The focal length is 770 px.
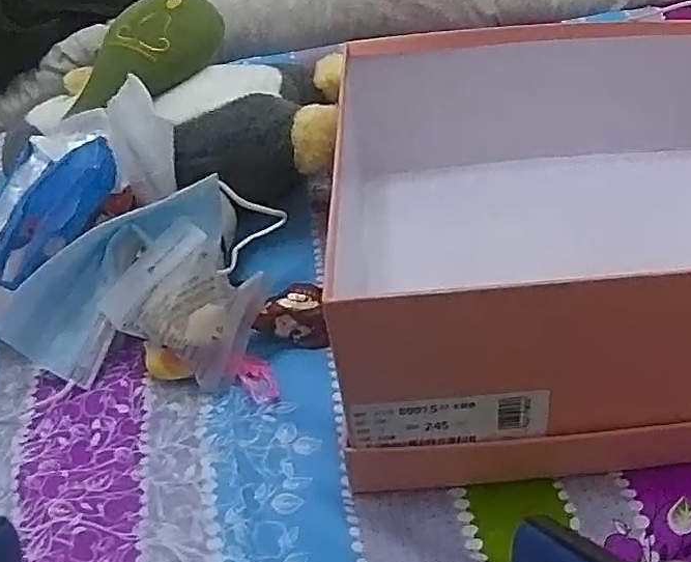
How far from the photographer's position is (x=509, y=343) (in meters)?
0.32

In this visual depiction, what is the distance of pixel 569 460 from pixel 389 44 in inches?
14.14

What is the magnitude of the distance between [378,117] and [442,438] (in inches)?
13.00

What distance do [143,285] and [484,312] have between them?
236mm

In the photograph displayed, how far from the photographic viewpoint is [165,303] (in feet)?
1.46

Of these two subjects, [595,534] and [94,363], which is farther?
[94,363]

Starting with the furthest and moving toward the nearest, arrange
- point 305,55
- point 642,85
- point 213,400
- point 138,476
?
1. point 305,55
2. point 642,85
3. point 213,400
4. point 138,476

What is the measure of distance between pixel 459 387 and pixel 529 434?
0.158ft

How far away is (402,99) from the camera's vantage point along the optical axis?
60.4 centimetres

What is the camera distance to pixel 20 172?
517 mm

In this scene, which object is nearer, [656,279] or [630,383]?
[656,279]

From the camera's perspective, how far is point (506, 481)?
368 mm

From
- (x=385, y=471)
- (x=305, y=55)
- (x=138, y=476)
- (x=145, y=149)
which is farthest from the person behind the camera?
(x=305, y=55)

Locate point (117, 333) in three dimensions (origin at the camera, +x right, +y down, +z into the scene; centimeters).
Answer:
(-15.4, 3.4, 50.5)

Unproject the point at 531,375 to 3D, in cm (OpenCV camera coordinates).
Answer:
(8.2, 4.0, 33.0)

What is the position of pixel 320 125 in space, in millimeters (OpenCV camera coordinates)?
(-16, -108, 531)

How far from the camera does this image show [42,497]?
387 mm

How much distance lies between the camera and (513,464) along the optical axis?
1.178 ft

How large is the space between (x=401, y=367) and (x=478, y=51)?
1.124ft

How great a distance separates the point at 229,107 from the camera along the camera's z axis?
549 mm

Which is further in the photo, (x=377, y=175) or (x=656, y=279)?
(x=377, y=175)

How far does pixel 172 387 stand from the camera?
1.488 ft

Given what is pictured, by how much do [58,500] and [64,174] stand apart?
22.8cm
